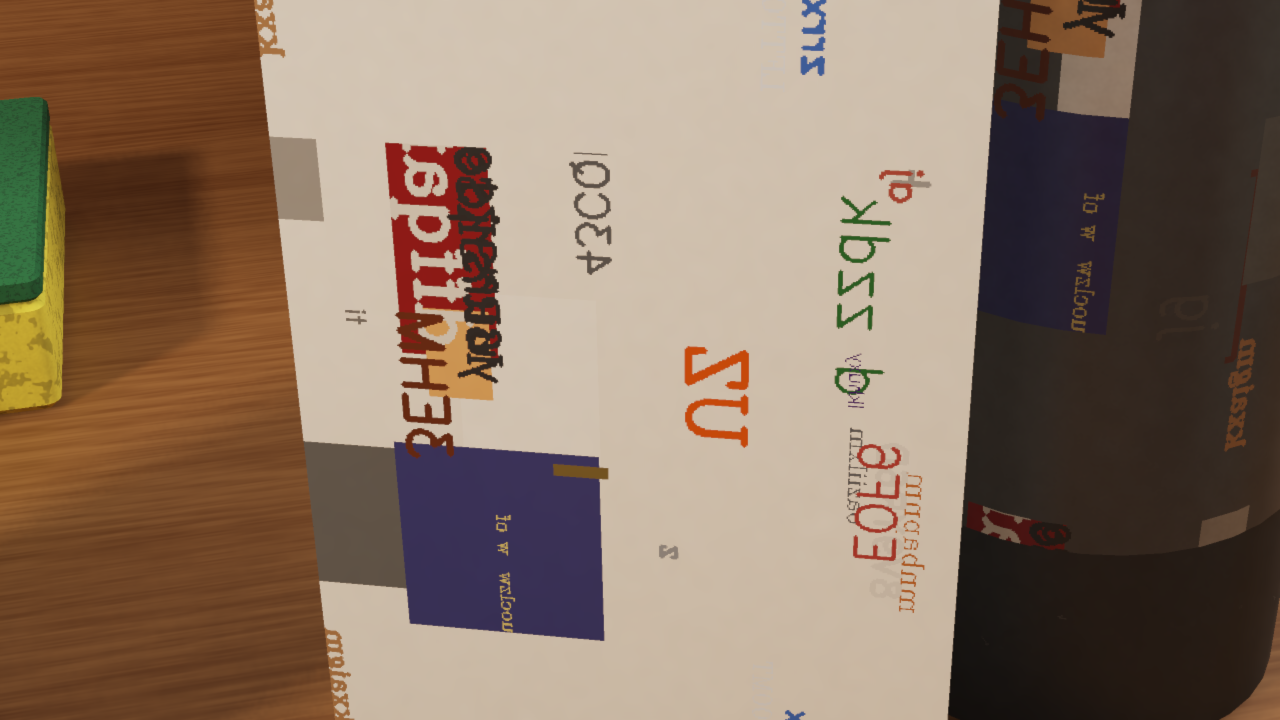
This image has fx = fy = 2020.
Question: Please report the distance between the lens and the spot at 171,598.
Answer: 39.0 centimeters

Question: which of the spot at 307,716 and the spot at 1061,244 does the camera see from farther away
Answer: the spot at 307,716

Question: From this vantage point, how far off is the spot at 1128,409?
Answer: 31.5 centimeters

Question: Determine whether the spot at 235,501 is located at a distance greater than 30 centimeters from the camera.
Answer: yes

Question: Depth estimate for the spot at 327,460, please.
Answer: 28.9 centimeters

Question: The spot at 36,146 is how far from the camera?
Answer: 50.3 centimeters

